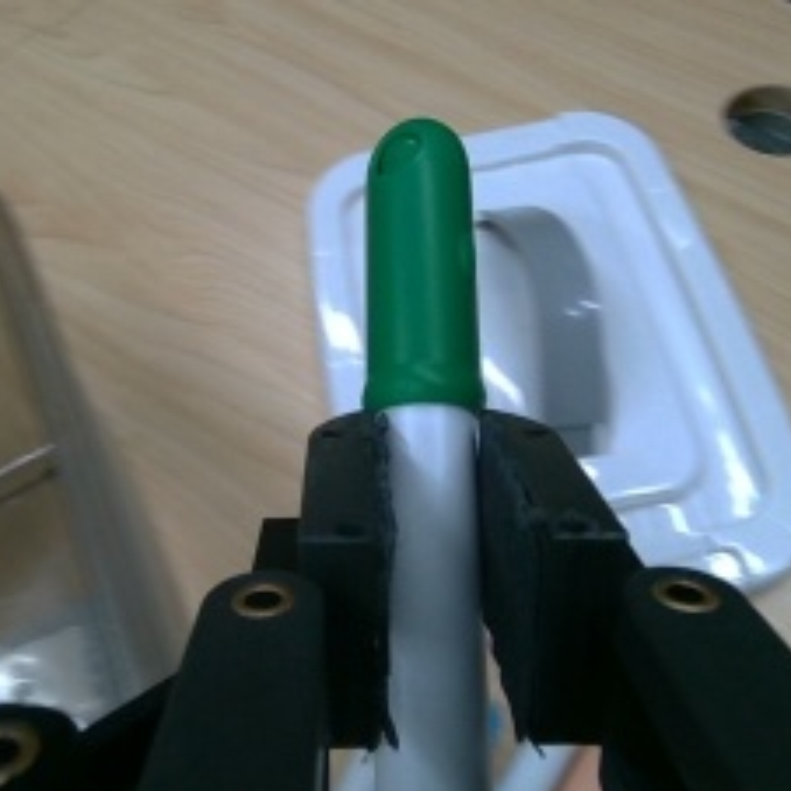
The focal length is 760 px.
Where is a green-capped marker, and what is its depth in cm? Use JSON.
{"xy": [418, 201], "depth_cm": 10.8}
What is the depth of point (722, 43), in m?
0.398
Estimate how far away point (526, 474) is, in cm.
8.3
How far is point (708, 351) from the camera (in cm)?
30.5
